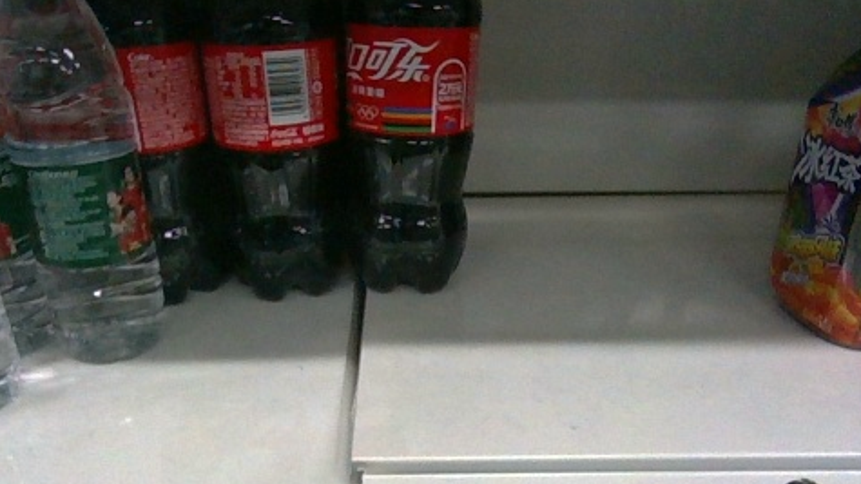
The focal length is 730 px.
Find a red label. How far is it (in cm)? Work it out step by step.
Position in the image: (410, 75)
Endpoints: (346, 80), (475, 82)
Apparent size = sqrt((475 - 346)**2 + (82 - 80)**2) = 129 px
Real size ~ 7.4 cm
Distance = focal length * real size / apparent size = 730 * 7.4 / 129 = 41.9 cm
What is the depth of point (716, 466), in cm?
32.4
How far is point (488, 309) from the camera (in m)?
0.449
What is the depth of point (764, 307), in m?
0.446
